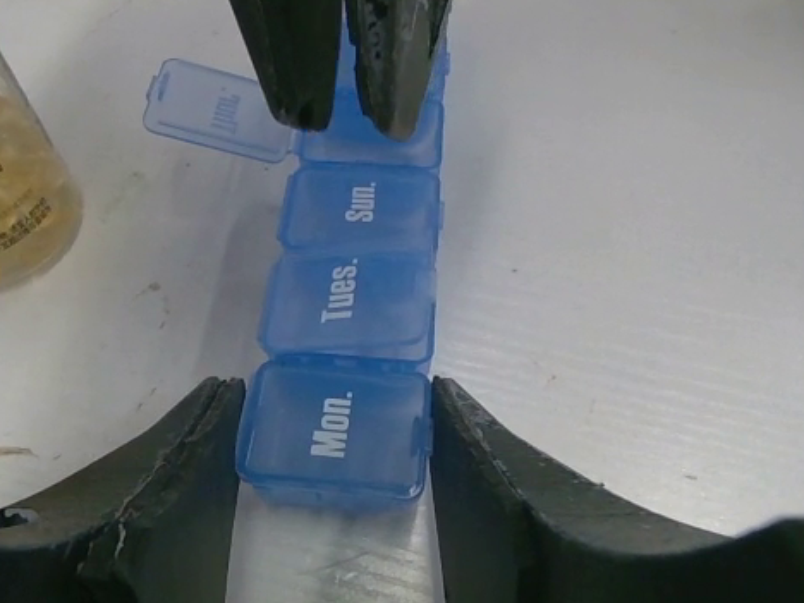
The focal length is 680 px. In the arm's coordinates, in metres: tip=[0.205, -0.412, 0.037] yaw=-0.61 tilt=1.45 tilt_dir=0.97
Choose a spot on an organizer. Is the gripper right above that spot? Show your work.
Organizer: pixel (337, 411)
Spot straight below the gripper: (336, 395)
Error right in the picture: about 0.000 m
Error up in the picture: about -0.007 m
Picture right, in the arm's axes = (cos(yaw), sin(yaw)) = (cos(-0.61), sin(-0.61)) = (0.820, -0.573)
Picture up, in the arm's axes = (-sin(yaw), cos(yaw)) = (0.573, 0.820)
Move = error right * picture right + error up * picture up = 0.000 * (0.820, -0.573) + (-0.007) * (0.573, 0.820) = (-0.004, -0.006) m
Target = tip + move = (0.205, -0.412) + (-0.004, -0.006) = (0.201, -0.418) m
Distance to move = sqrt((-0.004)^2 + (-0.006)^2) = 0.007 m
Lined up (within 0.02 m)? 0.007 < 0.02, so yes
